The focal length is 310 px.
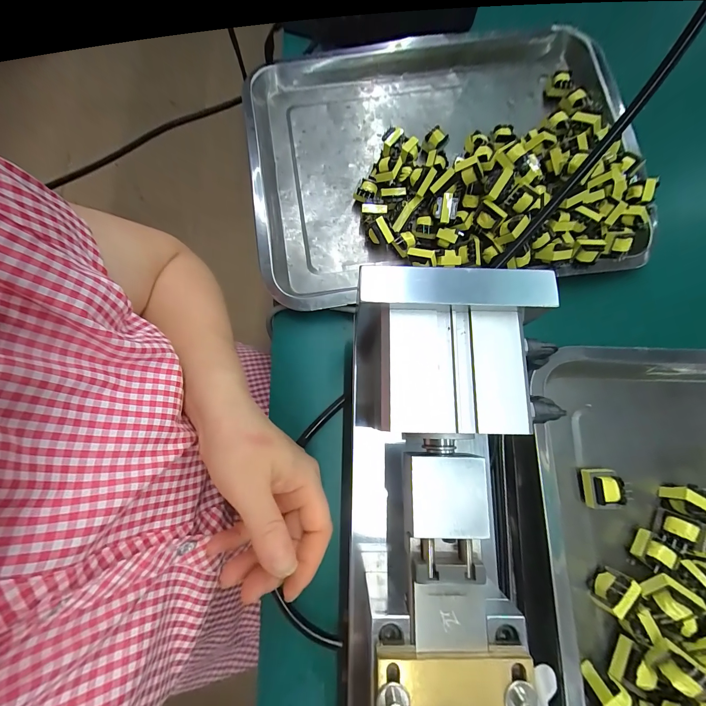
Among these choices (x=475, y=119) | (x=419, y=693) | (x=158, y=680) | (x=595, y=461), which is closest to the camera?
(x=419, y=693)

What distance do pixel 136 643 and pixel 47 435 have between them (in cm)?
12.8

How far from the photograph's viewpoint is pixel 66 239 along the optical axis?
0.168 meters

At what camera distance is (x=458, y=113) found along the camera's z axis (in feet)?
1.160

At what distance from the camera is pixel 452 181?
283mm

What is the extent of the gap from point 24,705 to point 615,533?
349 mm

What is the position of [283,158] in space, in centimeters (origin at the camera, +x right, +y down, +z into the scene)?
(-7.3, -20.3, 33.0)

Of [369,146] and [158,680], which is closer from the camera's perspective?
[158,680]

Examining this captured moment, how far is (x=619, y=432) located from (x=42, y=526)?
0.362 meters

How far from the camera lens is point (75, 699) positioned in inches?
5.92

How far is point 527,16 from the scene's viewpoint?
1.299 feet

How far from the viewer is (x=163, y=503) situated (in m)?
0.200

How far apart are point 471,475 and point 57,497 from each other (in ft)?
0.673

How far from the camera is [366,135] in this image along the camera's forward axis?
33.8cm

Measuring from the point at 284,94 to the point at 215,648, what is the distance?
0.589 metres

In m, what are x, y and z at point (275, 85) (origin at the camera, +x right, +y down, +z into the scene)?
(-0.085, -0.295, 0.346)

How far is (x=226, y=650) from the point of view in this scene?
33.1 cm

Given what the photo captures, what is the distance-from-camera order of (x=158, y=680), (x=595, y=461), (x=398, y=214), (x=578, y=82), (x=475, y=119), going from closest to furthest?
(x=158, y=680) → (x=595, y=461) → (x=398, y=214) → (x=578, y=82) → (x=475, y=119)

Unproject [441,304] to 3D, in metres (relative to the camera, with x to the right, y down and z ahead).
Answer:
(0.044, -0.024, 0.158)

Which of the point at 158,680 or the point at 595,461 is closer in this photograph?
the point at 158,680

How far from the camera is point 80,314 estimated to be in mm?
159

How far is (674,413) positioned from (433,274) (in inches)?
9.67

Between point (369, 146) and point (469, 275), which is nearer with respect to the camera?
point (469, 275)
